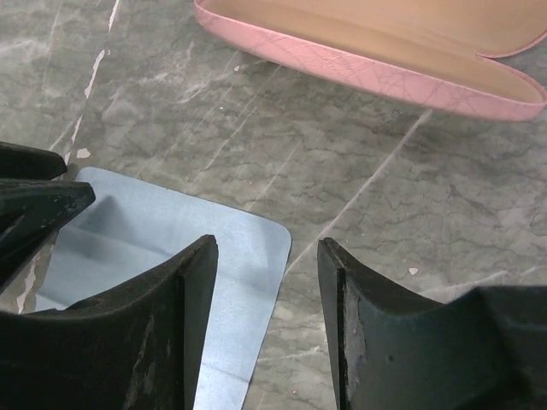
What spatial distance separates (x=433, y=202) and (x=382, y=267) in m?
0.044

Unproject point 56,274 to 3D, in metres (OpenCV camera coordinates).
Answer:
(-0.135, 0.043, 0.201)

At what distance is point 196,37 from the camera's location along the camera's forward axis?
0.195 metres

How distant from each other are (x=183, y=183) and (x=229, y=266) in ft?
0.179

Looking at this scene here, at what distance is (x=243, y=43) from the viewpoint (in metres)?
0.143

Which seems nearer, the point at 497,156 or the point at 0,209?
the point at 0,209

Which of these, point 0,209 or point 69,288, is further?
point 69,288

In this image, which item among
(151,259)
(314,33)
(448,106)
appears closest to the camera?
(448,106)

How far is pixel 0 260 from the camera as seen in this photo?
15.5 cm

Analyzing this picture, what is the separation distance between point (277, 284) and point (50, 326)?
0.149 metres

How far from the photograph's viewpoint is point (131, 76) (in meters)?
0.199

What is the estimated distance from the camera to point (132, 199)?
19.7 centimetres

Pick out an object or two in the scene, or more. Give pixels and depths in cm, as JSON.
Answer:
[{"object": "tan-pink oblong case", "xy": [359, 65], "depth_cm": 13.4}]

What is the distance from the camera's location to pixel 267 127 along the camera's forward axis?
18.9cm

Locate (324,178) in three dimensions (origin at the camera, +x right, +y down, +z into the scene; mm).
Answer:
(24, -13, 185)

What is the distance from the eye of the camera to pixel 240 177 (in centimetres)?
19.0

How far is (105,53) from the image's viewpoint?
0.201 m

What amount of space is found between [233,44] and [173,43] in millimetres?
71
